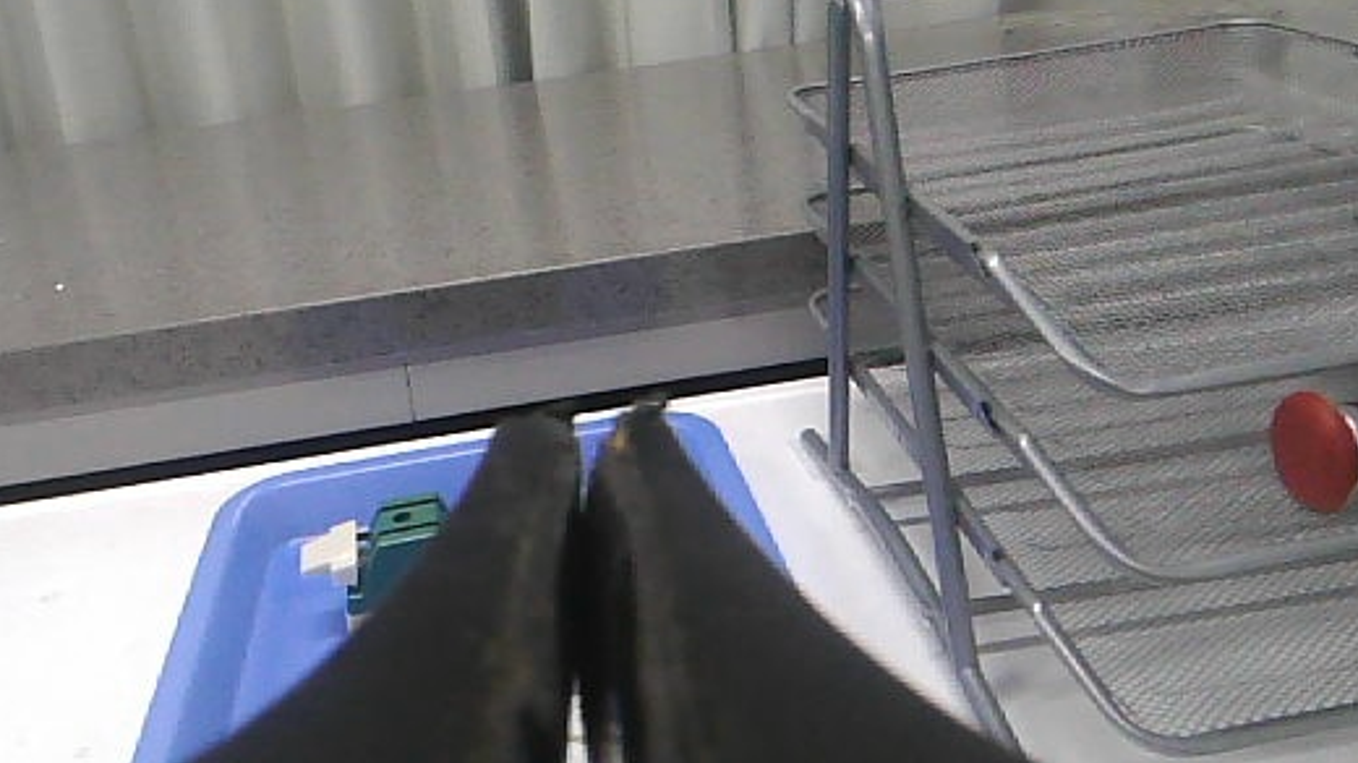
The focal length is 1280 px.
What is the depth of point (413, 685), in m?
0.075
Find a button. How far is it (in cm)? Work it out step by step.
Position in the image: (1317, 448)
Edge pixels: (1338, 403), (1346, 507)
Size in pixels = √((1346 - 1338)² + (507 - 403)²) = 104 px
Actual size ≈ 3.2 cm
Depth = focal length · actual size / size in pixels = 1280 · 3.2 / 104 = 39.4 cm
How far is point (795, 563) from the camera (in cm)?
59.8
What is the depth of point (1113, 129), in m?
0.655
